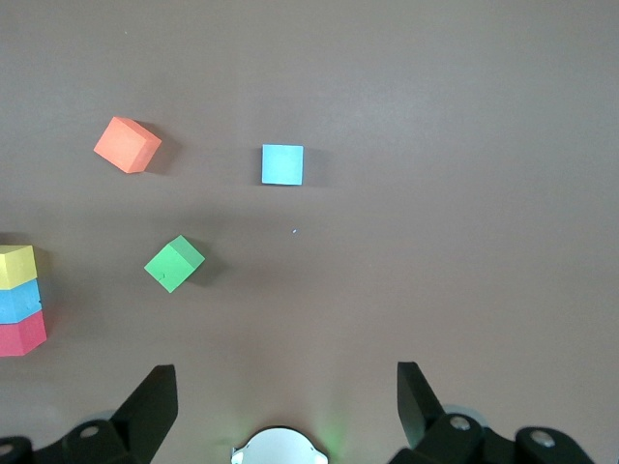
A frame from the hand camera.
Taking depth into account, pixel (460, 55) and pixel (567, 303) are 48 cm apart.
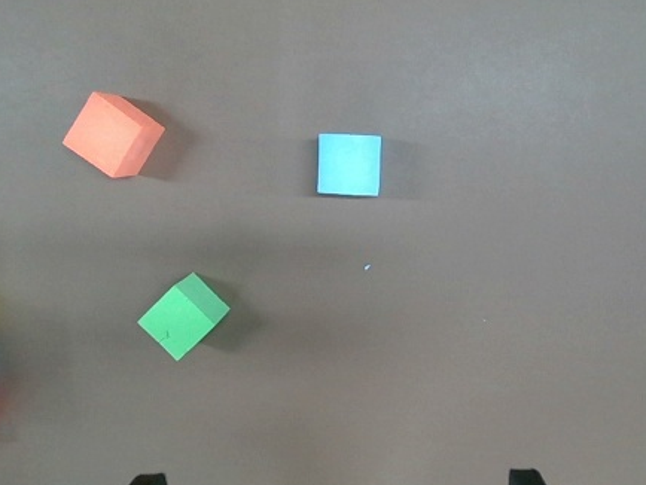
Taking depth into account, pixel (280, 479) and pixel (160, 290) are 27 cm apart.
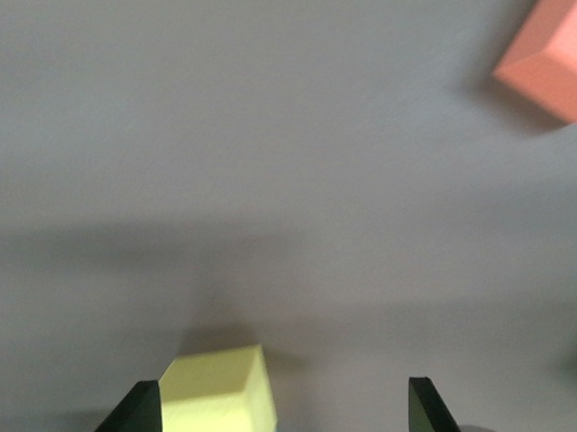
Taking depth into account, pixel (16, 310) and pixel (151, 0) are 22 cm apart.
